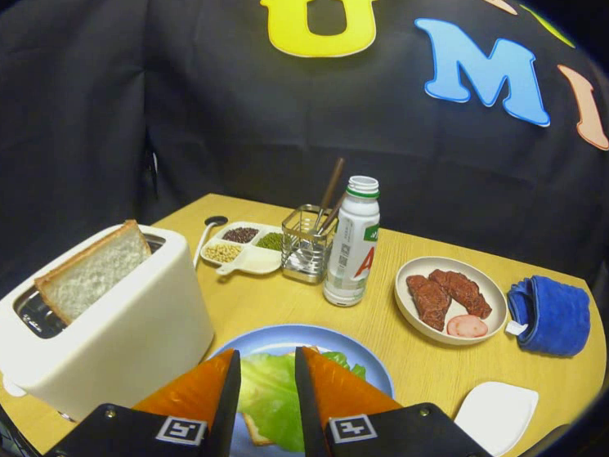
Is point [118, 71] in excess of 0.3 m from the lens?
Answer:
yes
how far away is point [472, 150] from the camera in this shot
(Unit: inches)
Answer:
19.2
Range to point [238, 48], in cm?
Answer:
50.7
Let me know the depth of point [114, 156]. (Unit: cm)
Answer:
59.8
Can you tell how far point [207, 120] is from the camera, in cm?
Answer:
62.7
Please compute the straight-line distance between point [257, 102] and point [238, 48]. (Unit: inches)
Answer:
7.8
